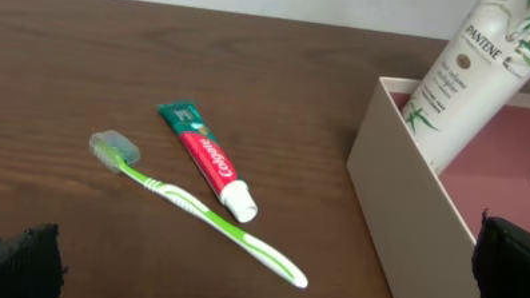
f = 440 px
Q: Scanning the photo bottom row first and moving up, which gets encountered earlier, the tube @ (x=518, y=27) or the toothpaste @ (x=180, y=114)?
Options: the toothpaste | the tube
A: the toothpaste
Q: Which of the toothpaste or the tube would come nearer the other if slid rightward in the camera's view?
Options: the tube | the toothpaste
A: the toothpaste
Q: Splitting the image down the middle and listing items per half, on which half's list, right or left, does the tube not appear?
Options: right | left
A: left
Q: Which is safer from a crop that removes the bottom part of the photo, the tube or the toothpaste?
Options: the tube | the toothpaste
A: the tube
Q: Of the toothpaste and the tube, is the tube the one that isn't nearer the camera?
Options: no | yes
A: no
